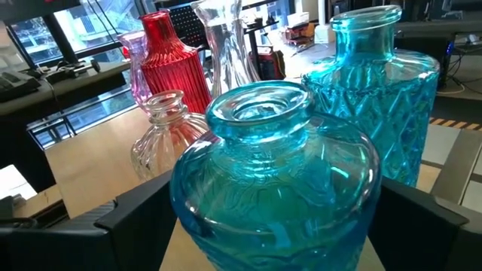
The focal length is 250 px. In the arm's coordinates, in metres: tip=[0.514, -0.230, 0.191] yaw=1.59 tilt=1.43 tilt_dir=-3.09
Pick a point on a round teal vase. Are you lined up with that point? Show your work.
Round teal vase: at (275, 173)
Going straight down, the gripper lands at: (269, 177)
Offset right in the picture ≈ 0.003 m
Offset up in the picture ≈ -0.029 m
Picture right, in the arm's axes = (cos(yaw), sin(yaw)) = (cos(1.59), sin(1.59)) = (-0.019, 1.000)
Picture up, in the arm's axes = (-sin(yaw), cos(yaw)) = (-1.000, -0.019)
Move = offset right × picture right + offset up × picture up = 0.003 × (-0.019, 1.000) + (-0.029) × (-1.000, -0.019) = (0.029, 0.004) m
Target = tip + move = (0.514, -0.230) + (0.029, 0.004) = (0.543, -0.226) m
Length of the move = √(0.029² + 0.004²) = 0.029 m
Lined up (within 0.02 m)? 0.029 ≥ 0.02, so no
